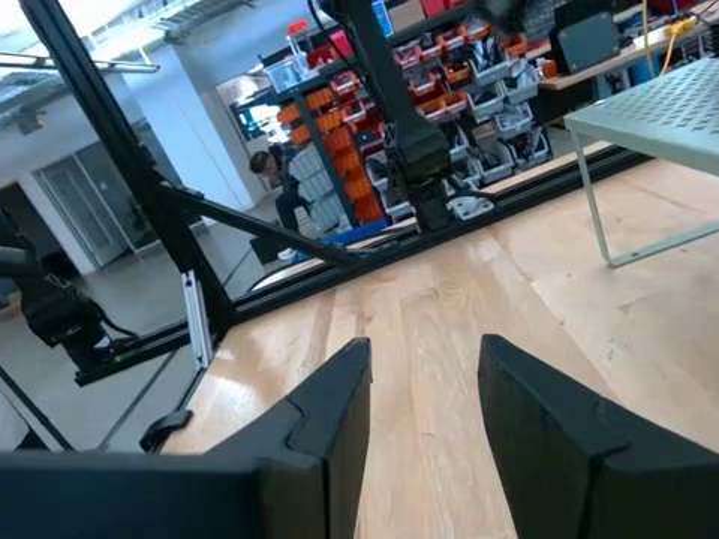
- distance camera pixel x=214, y=32
- 4.57 m
- distance camera pixel x=57, y=165
- 4.53 m
- distance camera pixel x=226, y=38
- 4.59 m
- distance camera pixel x=345, y=297
- 0.67 m
